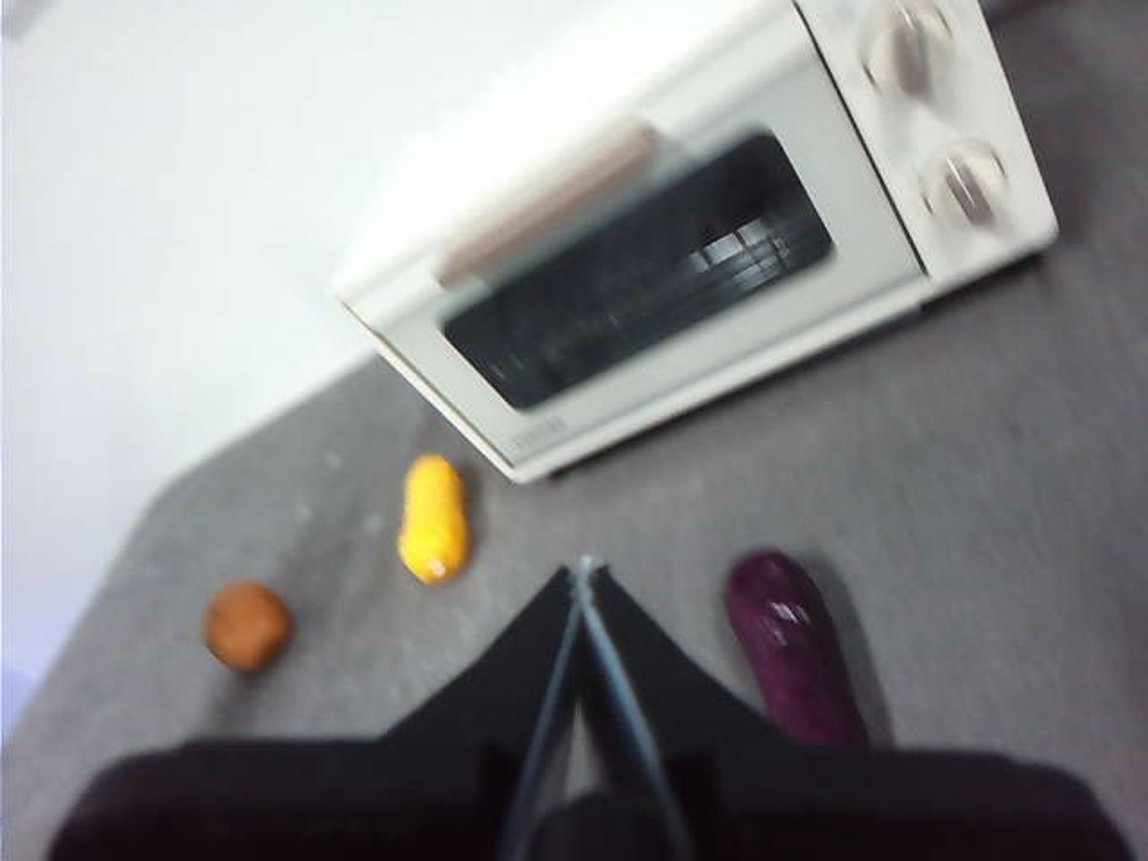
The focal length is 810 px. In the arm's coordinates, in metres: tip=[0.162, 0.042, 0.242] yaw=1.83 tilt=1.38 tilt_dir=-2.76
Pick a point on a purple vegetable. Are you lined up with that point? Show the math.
Purple vegetable: at (793, 648)
Where the gripper would land if it went straight down: below the image
Offset right in the image ≈ -0.018 m
Offset up in the image ≈ 0.138 m
Image right, in the arm's axes = (cos(yaw), sin(yaw)) = (cos(1.83), sin(1.83)) = (-0.256, 0.967)
Image up, in the arm's axes = (-sin(yaw), cos(yaw)) = (-0.967, -0.256)
Move = offset right × image right + offset up × image up = -0.018 × (-0.256, 0.967) + 0.138 × (-0.967, -0.256) = (-0.129, -0.053) m
Goal = tip + move = (0.162, 0.042) + (-0.129, -0.053) = (0.033, -0.011) m
Distance to move = √((-0.129)² + (-0.053)²) = 0.139 m
Lined up (within 0.02 m)? 0.139 ≥ 0.02, so no
